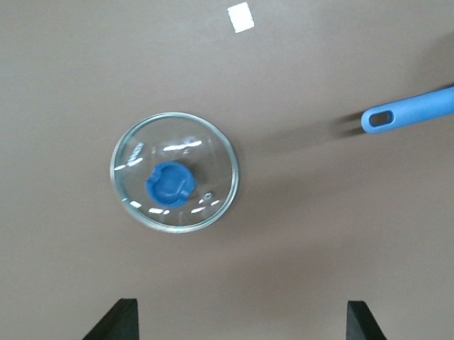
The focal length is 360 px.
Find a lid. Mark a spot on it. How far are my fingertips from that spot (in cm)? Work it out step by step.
Where the fingertips would meet: at (244, 307), depth ≈ 16.4 cm
Lid: at (174, 168), depth ≈ 44.3 cm
Ahead = object depth − fingertip depth = 44.3 − 16.4 = 27.9 cm
Right of the fingertips ≈ -10.6 cm
Down from the fingertips ≈ -6.8 cm
Distance = √(ahead² + right² + down²) = √(27.9² + (-10.6)² + (-6.8)²) = 30.6 cm
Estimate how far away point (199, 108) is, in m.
0.469
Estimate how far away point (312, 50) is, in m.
0.458
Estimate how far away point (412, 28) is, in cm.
45.8
